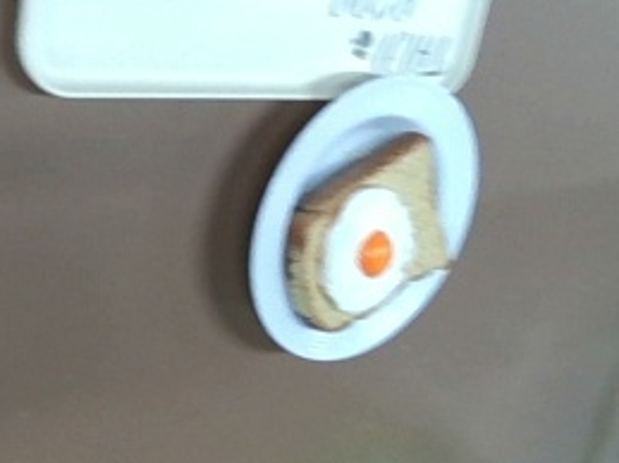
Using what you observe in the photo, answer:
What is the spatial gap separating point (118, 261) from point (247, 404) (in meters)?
0.190

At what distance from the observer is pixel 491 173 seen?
826 millimetres

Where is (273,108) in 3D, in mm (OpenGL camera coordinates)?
(-26, 83, -631)

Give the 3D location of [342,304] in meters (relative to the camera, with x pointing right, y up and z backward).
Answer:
(0.021, -0.052, -0.676)

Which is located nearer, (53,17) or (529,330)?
(53,17)

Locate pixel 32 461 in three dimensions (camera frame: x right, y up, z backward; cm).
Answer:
(-18.4, -15.4, -59.6)

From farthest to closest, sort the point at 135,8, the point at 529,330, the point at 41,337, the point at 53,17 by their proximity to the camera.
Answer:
the point at 529,330 → the point at 41,337 → the point at 135,8 → the point at 53,17

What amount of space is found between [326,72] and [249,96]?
0.218 ft

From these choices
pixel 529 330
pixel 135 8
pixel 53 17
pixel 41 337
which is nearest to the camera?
pixel 53 17

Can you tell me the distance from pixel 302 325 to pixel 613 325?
517 millimetres

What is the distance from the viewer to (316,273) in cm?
65.3

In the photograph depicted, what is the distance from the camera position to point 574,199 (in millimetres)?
929

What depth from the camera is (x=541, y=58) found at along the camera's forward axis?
81.4 centimetres

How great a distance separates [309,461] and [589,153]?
1.285 feet

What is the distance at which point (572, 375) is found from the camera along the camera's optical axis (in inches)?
41.65

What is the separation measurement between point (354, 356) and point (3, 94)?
0.402 metres

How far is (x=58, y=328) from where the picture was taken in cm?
57.2

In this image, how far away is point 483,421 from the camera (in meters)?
0.968

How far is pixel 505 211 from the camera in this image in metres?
0.859

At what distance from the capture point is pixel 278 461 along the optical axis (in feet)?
2.525

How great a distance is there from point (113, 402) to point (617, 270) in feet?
2.022
